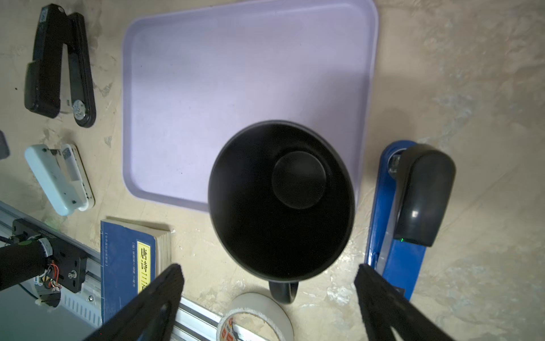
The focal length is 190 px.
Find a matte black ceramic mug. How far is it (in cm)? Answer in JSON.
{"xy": [281, 192], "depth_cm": 21.2}
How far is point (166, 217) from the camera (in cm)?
27.2
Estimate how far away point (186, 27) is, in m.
0.237
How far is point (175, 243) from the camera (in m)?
0.270
